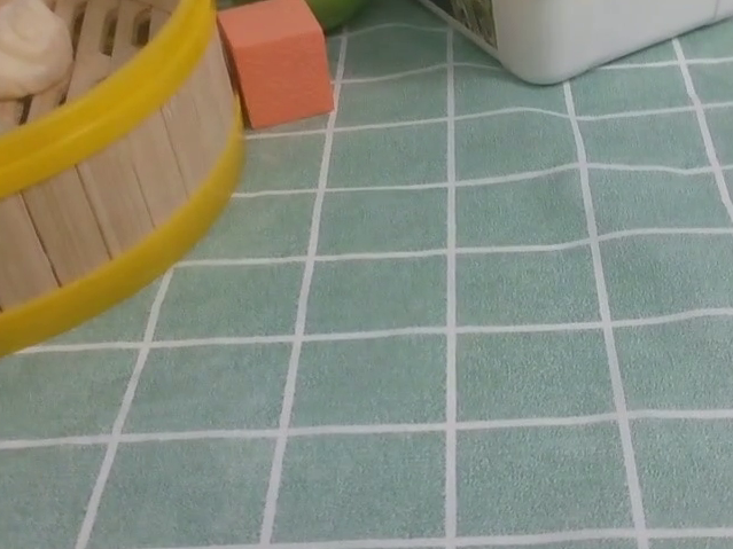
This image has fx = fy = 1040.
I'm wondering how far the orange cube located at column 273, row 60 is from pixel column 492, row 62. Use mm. 97
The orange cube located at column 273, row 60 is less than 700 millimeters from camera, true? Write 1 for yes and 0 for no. 1
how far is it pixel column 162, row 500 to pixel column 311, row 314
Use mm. 81
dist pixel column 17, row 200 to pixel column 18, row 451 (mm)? 73
